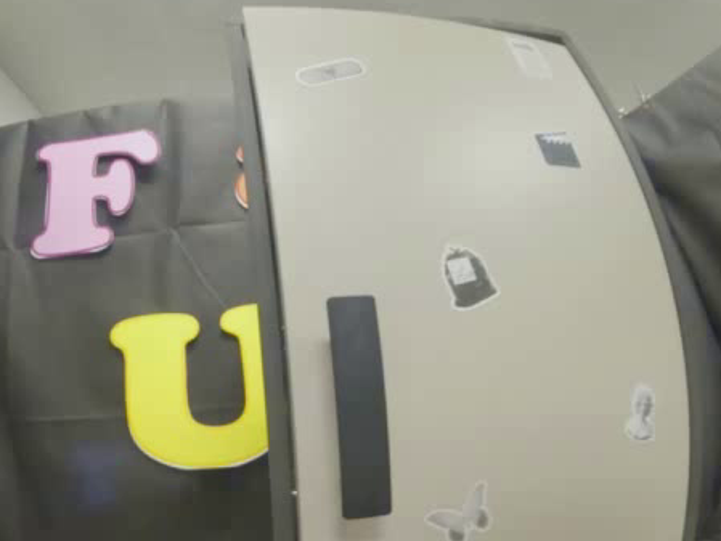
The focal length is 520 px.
how about point (92, 337), is it farther than 40 centimetres from the camera
Yes
how about point (191, 178), is it farther than 44 centimetres from the camera
Yes
how about point (485, 429), is it farther than 30 centimetres from the camera
Yes
how about point (79, 195), is it farther than 200 centimetres from the camera
No
how about point (344, 249), is it farther than 50 centimetres from the camera
No
how about point (63, 443), is it farther than 160 centimetres from the camera
No
